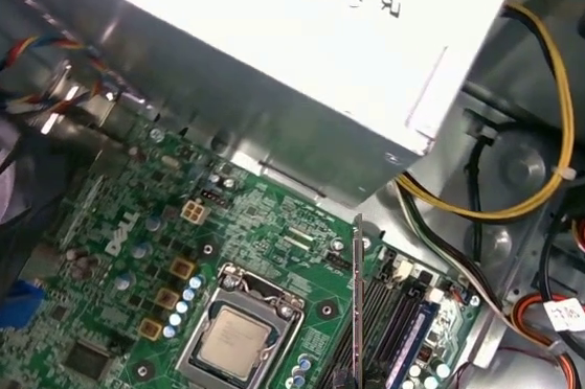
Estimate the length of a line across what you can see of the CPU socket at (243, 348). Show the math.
True span ≈ 4.5 cm
Edge pixels: (198, 324), (271, 363)
Span in the image = √((271 - 198)² + (363 - 324)²) = 83 px
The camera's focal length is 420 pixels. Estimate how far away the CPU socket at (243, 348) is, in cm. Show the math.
Distance = focal length · true span / span in the image = 420 · 4.5 / 83 = 22.8 cm
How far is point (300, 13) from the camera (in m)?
0.098
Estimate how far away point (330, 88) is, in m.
0.098
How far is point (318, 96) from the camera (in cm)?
9.8
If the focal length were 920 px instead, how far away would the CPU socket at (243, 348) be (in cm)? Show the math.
Distance = focal length · true span / span in the image = 920 · 4.5 / 83 = 49.9 cm
